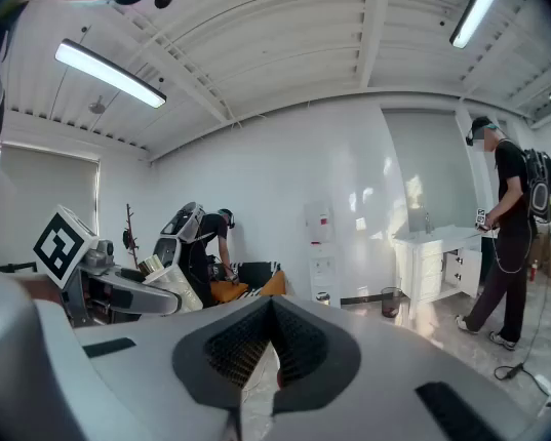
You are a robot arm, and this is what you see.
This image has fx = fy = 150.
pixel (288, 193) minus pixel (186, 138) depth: -0.29 m
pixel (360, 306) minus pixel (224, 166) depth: -0.55 m
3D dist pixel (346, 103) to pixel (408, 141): 1.02 m
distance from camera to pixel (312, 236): 1.62 m
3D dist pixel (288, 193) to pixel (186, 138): 1.97 m
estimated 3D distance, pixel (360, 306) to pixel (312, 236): 1.09 m
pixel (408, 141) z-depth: 1.61 m
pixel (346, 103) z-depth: 1.70 m
